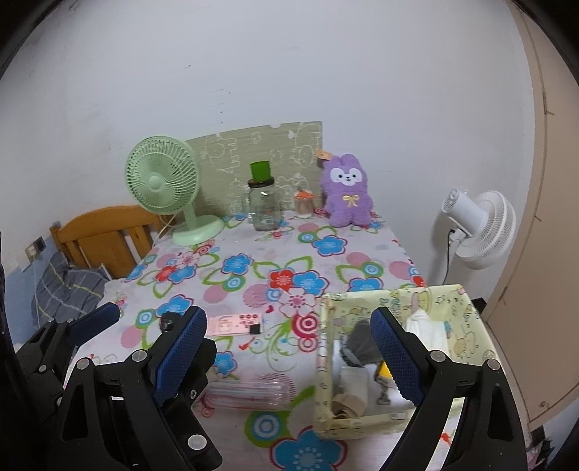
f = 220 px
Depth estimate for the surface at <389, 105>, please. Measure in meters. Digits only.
0.532
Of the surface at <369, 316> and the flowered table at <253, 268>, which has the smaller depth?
surface at <369, 316>
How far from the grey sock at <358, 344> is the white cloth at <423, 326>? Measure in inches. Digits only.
3.2
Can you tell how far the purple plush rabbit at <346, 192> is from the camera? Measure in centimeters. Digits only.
56.6
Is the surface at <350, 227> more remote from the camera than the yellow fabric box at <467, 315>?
yes
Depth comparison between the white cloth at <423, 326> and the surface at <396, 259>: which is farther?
surface at <396, 259>
